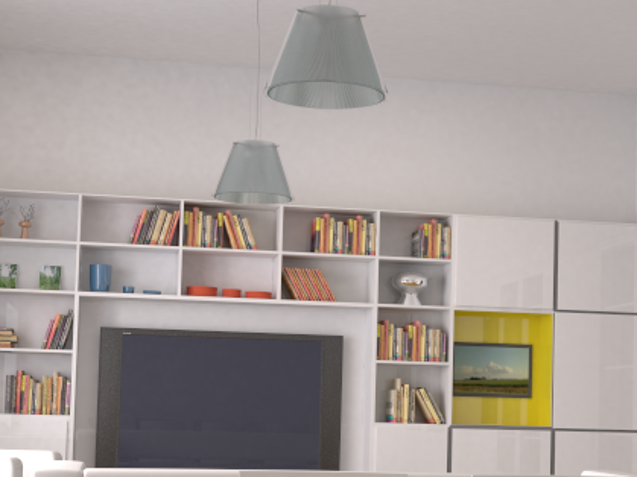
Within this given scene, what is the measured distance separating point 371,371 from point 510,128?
84.3 inches

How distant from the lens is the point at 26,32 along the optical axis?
29.4 ft

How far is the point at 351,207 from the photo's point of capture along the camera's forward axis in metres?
9.65

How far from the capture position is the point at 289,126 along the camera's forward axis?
965 cm

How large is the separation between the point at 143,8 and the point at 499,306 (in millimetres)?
3134

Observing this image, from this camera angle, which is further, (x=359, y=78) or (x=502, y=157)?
(x=502, y=157)

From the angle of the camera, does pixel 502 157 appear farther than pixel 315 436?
Yes

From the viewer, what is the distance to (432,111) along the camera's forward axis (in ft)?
32.2

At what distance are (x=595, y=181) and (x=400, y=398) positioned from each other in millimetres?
2252

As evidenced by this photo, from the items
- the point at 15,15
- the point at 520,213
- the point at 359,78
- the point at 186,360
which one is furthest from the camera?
the point at 520,213

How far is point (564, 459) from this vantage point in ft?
30.4

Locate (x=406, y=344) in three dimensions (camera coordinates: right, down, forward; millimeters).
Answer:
(608, 729, 9240)

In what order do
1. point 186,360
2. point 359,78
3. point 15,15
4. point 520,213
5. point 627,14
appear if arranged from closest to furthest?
point 359,78 → point 627,14 → point 15,15 → point 186,360 → point 520,213

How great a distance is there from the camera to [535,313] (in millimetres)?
9424

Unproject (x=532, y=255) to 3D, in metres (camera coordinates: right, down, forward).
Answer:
(1.50, 0.12, 9.41)

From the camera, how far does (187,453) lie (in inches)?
358

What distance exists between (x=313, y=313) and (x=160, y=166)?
1.48 meters

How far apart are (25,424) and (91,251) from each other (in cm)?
127

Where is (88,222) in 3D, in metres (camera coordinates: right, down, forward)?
(-1.56, -0.10, 9.27)

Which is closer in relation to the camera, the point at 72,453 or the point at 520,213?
the point at 72,453

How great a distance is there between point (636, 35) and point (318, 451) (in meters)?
3.48

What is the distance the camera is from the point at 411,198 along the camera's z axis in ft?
31.9

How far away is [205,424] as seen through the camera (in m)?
9.14
